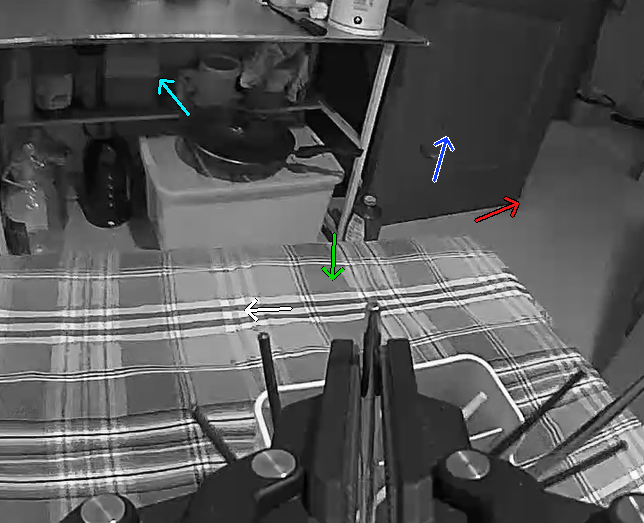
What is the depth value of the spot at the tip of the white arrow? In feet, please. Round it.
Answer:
2
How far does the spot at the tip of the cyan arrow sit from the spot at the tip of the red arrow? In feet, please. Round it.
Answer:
5
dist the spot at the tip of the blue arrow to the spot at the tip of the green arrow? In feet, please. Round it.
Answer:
4
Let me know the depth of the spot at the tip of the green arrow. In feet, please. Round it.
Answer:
2
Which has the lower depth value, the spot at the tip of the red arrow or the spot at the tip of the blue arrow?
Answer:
spot at the tip of the blue arrow
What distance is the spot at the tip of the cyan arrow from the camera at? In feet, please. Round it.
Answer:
5
